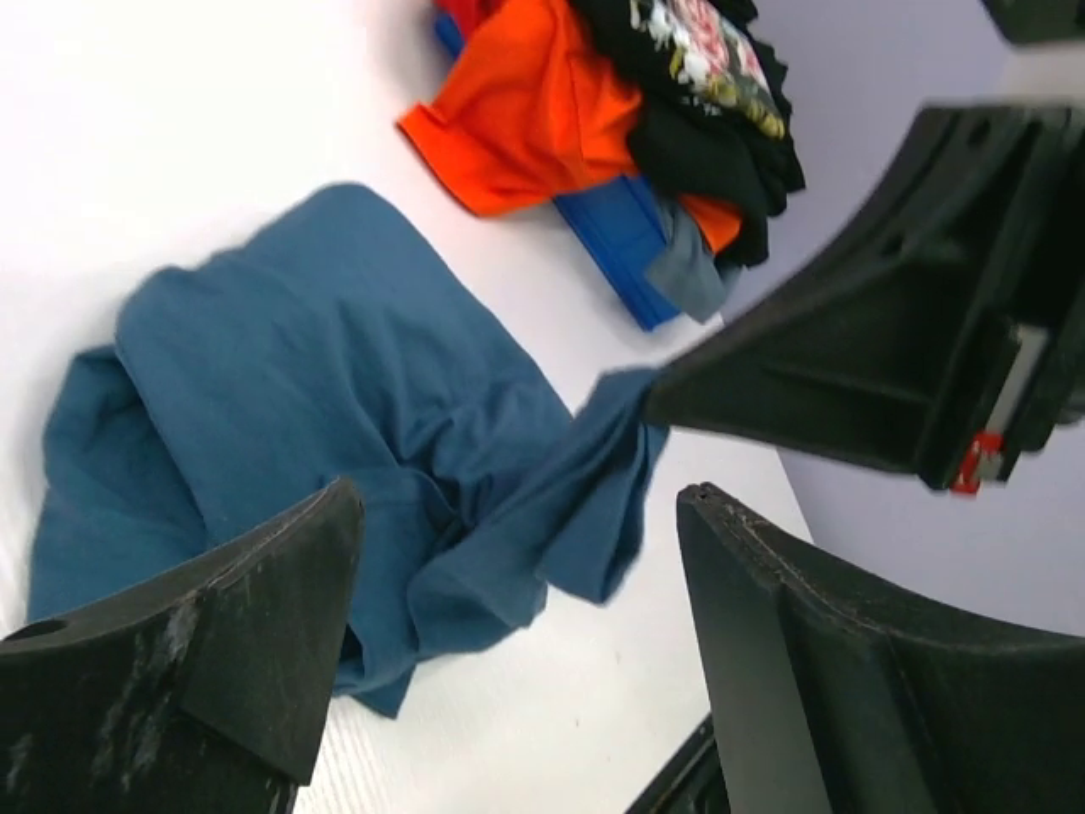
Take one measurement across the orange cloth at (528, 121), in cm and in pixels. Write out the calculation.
Real size ≈ 15.1 cm
Endpoints: (447, 187), (606, 59)
Size in the image = sqrt((606 - 447)^2 + (187 - 59)^2) = 204 px
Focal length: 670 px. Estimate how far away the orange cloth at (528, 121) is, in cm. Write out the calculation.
Distance = focal length * real size / size in the image = 670 * 15.1 / 204 = 49.6 cm
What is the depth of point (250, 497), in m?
0.28
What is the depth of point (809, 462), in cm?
79.0
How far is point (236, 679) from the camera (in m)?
0.09
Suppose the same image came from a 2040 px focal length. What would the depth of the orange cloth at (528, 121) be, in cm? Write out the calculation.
Distance = focal length * real size / size in the image = 2040 * 15.1 / 204 = 151.0 cm
